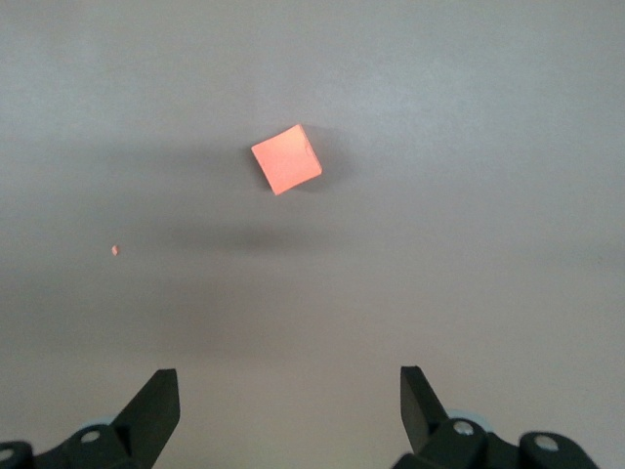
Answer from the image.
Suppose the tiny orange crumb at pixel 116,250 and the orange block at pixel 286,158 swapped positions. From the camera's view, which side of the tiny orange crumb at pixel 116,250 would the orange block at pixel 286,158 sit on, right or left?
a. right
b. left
b.
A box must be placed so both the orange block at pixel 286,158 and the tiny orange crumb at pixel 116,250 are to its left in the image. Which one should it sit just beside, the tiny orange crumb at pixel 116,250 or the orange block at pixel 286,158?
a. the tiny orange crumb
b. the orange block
b.
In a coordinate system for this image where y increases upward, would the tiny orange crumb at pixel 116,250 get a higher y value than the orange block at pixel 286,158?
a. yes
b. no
b.
